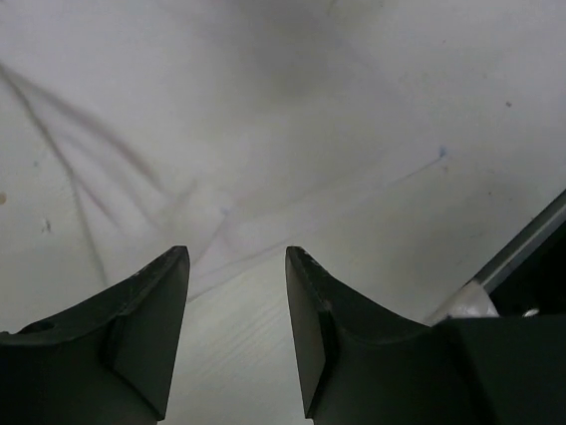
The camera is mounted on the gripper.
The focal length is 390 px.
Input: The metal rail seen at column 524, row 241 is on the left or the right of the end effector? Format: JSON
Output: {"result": "right"}
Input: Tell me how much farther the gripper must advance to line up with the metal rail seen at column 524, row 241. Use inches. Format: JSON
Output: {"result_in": 3.5}
